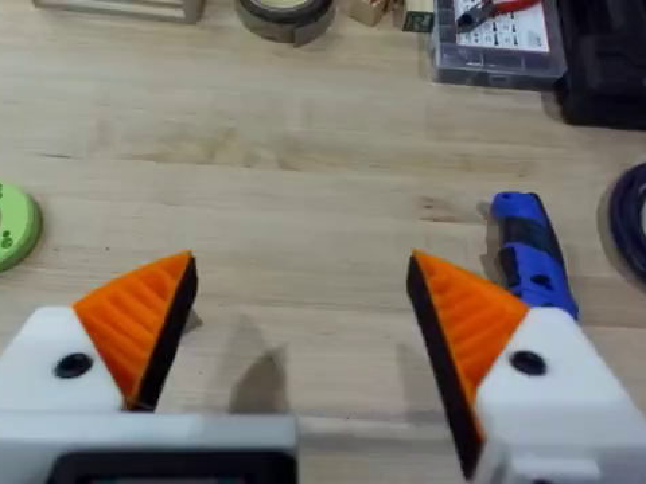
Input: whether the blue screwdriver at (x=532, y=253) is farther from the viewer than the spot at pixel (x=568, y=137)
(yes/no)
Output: no
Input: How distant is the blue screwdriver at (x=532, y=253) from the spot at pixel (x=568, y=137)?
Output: 16.7 centimeters
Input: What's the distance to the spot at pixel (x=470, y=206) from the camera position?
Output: 48.3 centimeters
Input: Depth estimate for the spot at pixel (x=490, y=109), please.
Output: 52.8 centimeters
